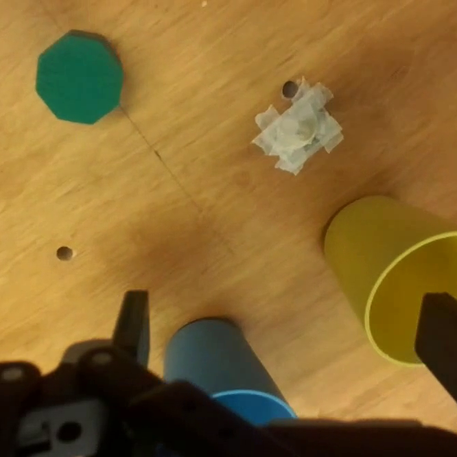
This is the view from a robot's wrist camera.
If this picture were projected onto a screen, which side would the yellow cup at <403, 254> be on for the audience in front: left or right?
right

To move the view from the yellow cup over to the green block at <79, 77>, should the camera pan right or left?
left

